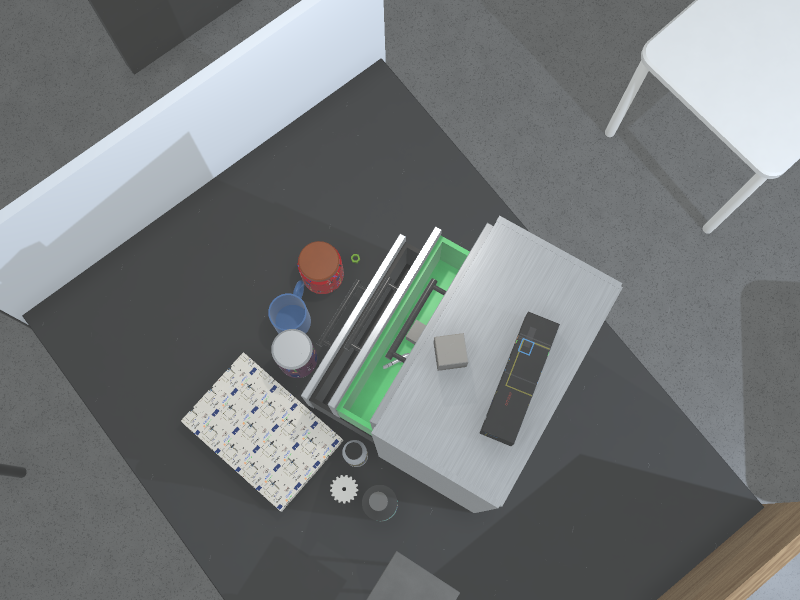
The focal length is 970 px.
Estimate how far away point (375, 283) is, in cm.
171.6
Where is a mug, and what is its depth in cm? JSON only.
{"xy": [290, 311], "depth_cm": 185.1}
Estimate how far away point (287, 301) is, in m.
1.825
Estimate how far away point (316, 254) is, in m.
1.777
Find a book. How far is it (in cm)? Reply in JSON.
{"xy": [262, 431], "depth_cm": 177.7}
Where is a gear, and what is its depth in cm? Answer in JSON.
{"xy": [341, 485], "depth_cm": 176.4}
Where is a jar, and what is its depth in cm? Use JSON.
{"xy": [320, 267], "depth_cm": 177.1}
